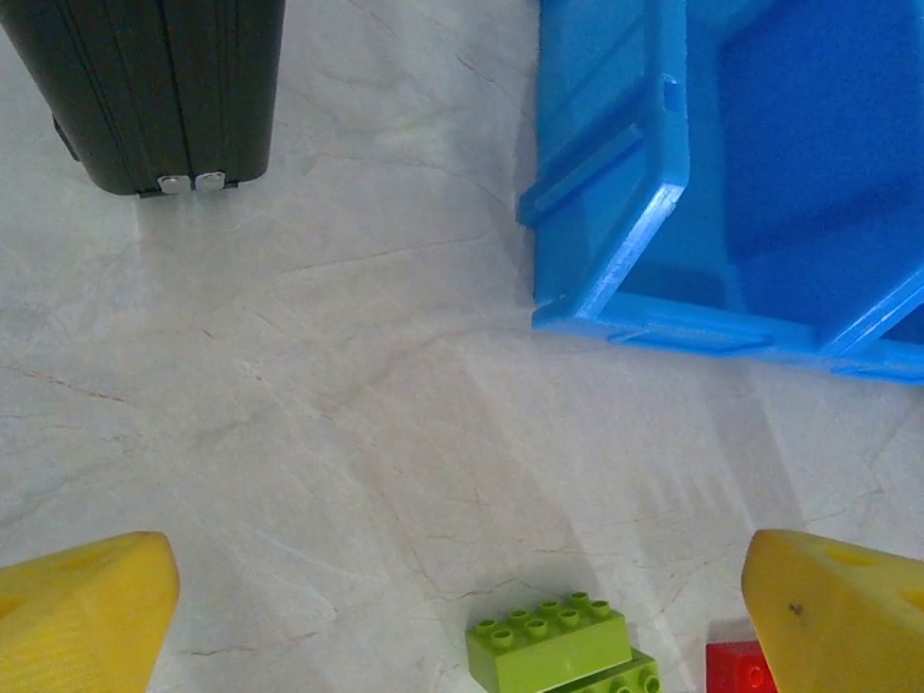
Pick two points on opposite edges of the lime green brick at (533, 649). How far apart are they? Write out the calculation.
Real span ≈ 7.0 cm
Opposite edges: (469, 669), (624, 623)
Apparent span = √((624 - 469)² + (669 - 623)²) = 162 px
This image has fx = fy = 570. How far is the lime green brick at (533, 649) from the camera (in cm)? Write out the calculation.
Distance from the camera = focal length × real span / apparent span = 570 × 7.0 / 162 = 24.6 cm
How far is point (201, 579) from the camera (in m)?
0.217
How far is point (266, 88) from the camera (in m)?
0.173
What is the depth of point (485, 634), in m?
0.242
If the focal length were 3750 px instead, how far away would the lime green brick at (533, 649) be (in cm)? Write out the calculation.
Distance from the camera = focal length × real span / apparent span = 3750 × 7.0 / 162 = 162.0 cm
